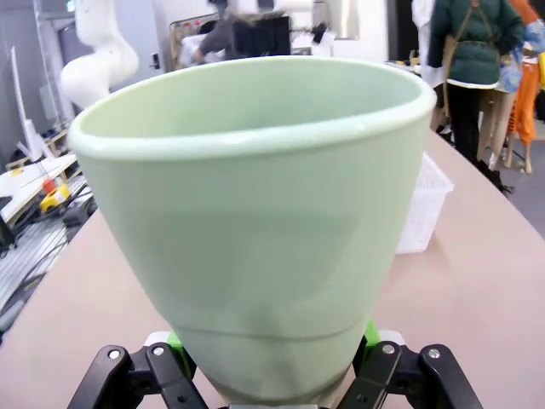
Q: Give the depth of the basket at (421, 205) relative to the camera. No need to be exact.
A: ~239 millimetres
Q: Please verify whether the lens is less than 2700 millimetres from the spot at (443, 54). Write 1 for yes and 0 for no.
A: 1
Q: farther from camera: the spot at (106, 376) than the spot at (432, 47)? Write 1 for yes and 0 for no.
A: 0
